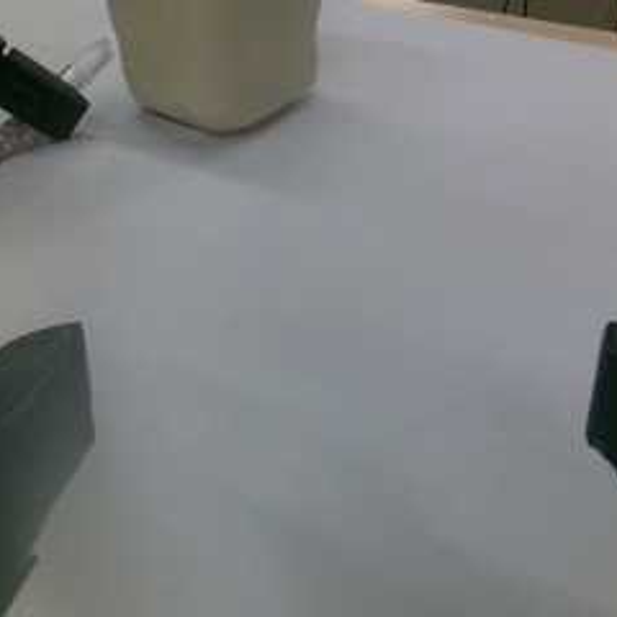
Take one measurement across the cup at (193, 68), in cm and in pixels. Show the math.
Physical span ≈ 9.5 cm
Endpoints: (122, 68), (317, 68)
Span in the image = 317 − 122 = 195 px
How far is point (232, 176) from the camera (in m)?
0.243
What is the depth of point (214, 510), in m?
0.134
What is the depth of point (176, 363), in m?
0.167
